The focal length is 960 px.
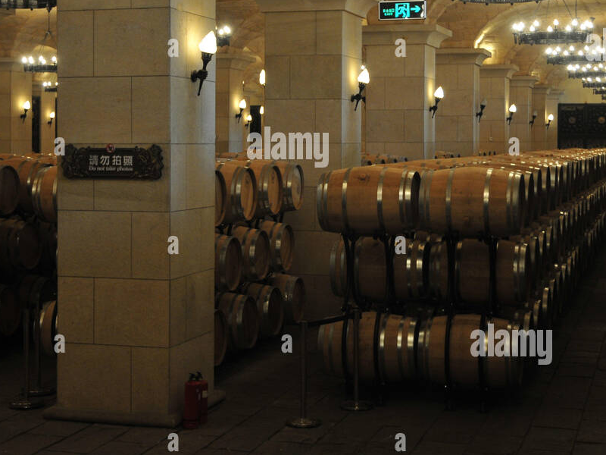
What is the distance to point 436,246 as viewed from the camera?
27.6ft

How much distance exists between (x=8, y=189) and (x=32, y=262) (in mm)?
861

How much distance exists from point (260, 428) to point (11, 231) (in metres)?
4.12

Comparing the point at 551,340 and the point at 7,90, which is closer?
the point at 551,340

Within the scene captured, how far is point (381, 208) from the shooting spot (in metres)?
8.25

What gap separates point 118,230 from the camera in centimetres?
767

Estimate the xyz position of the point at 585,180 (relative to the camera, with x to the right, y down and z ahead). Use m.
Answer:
(4.44, -0.75, 15.22)

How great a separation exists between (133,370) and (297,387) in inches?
72.5

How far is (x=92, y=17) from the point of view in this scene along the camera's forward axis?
7651 mm

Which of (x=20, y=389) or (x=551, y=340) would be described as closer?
(x=20, y=389)

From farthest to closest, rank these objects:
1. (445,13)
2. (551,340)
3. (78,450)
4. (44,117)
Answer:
(44,117)
(445,13)
(551,340)
(78,450)

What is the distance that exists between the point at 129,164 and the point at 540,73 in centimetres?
3505

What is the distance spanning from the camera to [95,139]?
7.72 m

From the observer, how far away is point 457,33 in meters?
22.6

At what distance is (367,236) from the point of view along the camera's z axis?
8.58 meters

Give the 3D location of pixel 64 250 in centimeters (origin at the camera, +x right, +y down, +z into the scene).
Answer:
(-194, 19, 783)

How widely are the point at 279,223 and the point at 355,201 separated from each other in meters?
2.84

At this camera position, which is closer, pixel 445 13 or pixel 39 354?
pixel 39 354

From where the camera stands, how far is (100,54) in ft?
25.1

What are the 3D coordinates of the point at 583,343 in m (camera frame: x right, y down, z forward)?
(3.20, 1.31, 11.12)

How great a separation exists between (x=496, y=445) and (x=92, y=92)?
4140mm

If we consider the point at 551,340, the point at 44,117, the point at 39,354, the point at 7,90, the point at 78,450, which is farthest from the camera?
the point at 44,117

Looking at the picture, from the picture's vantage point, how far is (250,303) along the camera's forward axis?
32.6ft
